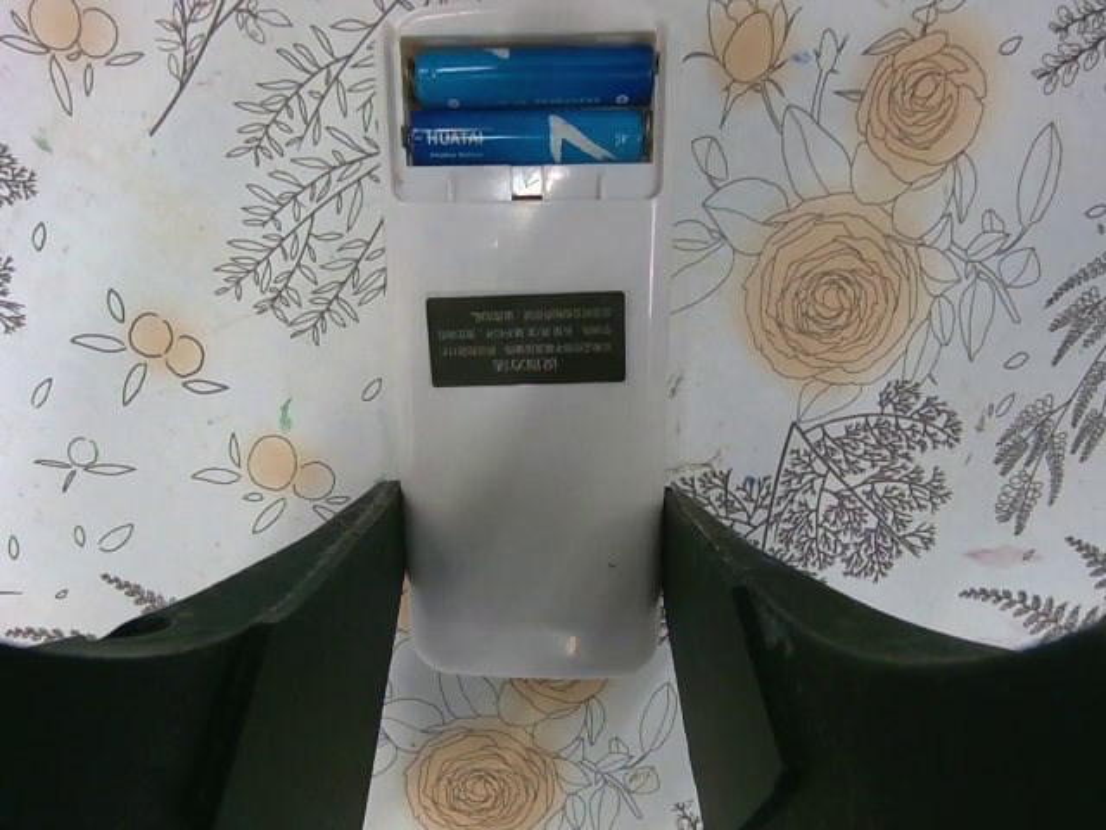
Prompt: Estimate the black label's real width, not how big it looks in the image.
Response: Roughly 1.6cm.

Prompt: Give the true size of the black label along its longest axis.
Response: Roughly 3.7cm.

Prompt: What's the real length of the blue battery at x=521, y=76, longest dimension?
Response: Roughly 4.3cm.

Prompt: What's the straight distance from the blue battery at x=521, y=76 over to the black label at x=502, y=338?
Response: Roughly 4.7cm.

